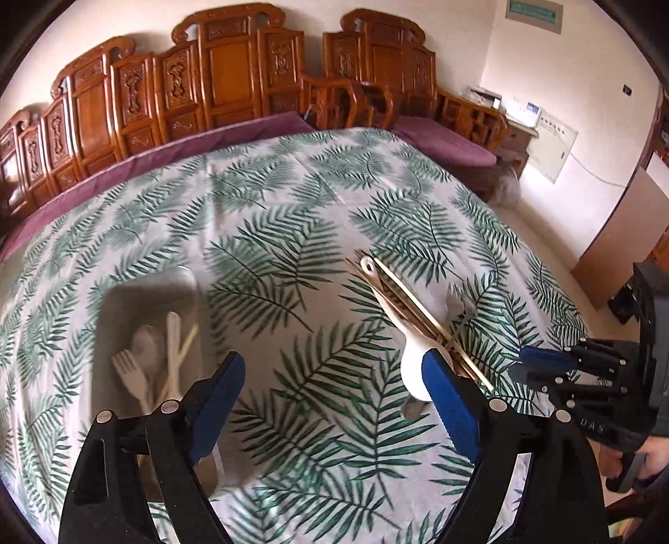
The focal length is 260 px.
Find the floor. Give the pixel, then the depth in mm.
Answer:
(547, 249), 1239 mm

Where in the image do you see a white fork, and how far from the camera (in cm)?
(131, 374), 18.1 cm

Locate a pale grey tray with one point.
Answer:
(113, 309)

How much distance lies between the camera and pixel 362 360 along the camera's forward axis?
236 mm

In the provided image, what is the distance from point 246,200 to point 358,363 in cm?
30.0

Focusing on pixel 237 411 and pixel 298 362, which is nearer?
pixel 237 411

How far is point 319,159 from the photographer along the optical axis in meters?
0.48

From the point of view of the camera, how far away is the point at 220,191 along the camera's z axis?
1.286 ft

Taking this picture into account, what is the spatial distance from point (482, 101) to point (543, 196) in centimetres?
74.1

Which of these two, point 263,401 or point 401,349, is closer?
point 263,401

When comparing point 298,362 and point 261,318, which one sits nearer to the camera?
point 298,362

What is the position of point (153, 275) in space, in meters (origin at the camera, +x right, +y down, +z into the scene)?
(-0.184, -0.009, 0.215)

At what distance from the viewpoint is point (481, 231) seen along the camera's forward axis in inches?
15.02

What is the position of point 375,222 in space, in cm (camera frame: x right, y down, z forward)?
(6.0, -9.0, 36.2)

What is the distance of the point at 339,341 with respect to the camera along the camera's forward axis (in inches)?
9.69

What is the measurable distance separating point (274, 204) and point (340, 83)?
59.4 centimetres

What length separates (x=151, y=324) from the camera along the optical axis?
0.23 meters

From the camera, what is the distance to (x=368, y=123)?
80.8 centimetres

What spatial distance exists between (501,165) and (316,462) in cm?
176.6

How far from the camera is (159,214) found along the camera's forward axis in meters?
0.35
